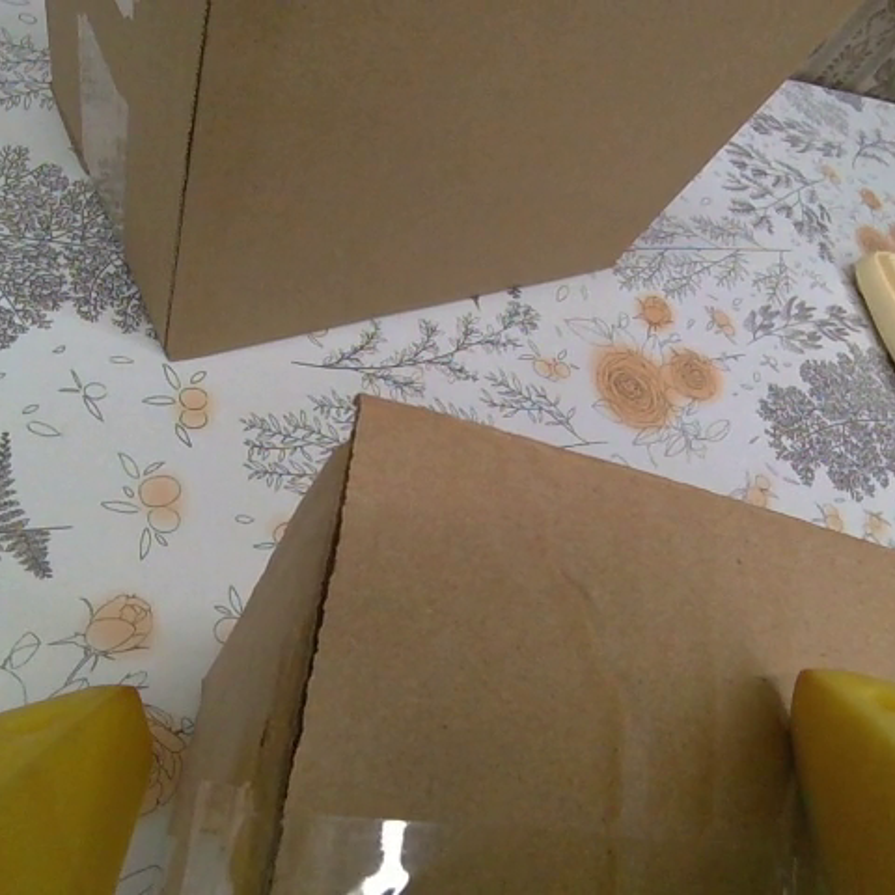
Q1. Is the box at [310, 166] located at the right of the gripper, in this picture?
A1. No

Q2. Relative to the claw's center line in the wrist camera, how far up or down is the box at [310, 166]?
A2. Up 0.055 m

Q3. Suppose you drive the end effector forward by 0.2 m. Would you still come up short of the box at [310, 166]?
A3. No

